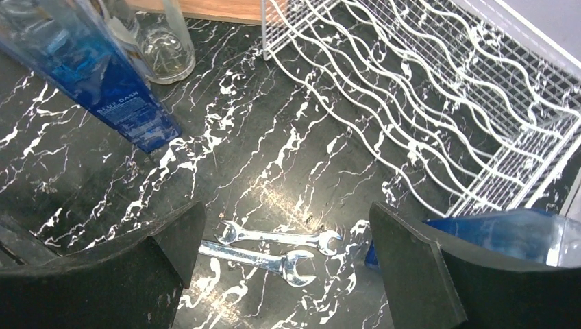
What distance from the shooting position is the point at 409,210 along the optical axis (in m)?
0.434

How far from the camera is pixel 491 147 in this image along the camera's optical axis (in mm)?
468

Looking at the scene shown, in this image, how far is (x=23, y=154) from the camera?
409mm

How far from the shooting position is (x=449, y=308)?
0.075 metres

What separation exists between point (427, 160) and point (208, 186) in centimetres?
33.0

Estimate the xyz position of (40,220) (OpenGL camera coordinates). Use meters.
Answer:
(-0.333, -0.070, -0.391)

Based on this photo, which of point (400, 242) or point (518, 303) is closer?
point (518, 303)

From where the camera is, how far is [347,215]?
1.395 ft

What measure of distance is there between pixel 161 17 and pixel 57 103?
0.226 meters

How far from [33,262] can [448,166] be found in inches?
23.47

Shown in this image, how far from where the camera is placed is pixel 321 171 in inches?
17.24

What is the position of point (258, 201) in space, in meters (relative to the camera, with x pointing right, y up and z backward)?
(-0.046, -0.047, -0.420)

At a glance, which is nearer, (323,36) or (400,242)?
(400,242)

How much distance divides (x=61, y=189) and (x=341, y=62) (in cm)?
45.1

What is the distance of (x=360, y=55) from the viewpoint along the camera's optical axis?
1.588ft

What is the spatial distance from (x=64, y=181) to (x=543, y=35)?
782 millimetres

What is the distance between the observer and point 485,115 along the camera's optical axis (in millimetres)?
478

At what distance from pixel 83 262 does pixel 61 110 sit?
46.8 centimetres

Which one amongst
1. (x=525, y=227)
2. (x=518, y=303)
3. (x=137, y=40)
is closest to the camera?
(x=518, y=303)

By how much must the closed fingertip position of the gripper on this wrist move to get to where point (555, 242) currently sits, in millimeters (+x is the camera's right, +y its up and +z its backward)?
(147, -22, -11)

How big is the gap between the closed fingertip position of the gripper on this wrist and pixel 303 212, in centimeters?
27.6

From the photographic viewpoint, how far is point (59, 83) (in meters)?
0.240

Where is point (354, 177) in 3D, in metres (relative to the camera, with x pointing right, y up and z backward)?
(0.094, -0.015, -0.439)

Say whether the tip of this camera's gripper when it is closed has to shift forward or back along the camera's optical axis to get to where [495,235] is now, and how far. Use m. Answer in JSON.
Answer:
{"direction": "forward", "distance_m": 0.048}

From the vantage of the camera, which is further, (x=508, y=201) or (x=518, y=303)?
(x=508, y=201)

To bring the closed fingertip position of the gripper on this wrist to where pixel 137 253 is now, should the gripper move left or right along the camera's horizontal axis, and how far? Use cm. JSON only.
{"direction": "left", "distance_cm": 4.2}

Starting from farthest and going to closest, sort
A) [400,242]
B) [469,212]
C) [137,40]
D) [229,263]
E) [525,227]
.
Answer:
[469,212]
[229,263]
[137,40]
[525,227]
[400,242]
